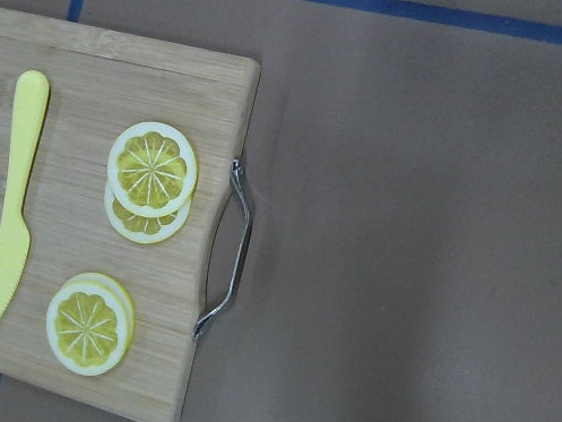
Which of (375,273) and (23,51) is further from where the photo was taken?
(23,51)

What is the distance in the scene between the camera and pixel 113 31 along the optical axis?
1.082 ft

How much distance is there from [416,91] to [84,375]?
0.877 feet

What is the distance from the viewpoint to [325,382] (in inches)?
12.58

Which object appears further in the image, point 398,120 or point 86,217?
point 86,217

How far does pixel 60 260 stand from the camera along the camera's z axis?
0.338 meters

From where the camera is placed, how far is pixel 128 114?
326 mm

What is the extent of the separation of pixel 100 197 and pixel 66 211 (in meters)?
0.025

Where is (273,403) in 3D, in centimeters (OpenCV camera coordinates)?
(-0.5, 11.9, 32.7)

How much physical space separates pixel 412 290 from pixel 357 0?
0.175m

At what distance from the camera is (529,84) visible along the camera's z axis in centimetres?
28.9

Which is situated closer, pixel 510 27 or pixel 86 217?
pixel 510 27

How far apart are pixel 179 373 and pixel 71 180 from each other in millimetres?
139

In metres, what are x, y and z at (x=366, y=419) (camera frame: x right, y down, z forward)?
(0.052, 0.125, 0.314)

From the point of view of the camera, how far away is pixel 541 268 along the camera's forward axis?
0.290m

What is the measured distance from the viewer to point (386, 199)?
1.012ft

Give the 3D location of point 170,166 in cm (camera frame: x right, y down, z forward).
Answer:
(-6.6, -2.6, 31.4)

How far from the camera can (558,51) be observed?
28.5cm

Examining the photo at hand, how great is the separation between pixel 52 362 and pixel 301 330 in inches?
6.39

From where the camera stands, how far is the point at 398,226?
30.7cm

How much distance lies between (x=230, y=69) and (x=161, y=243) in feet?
0.373
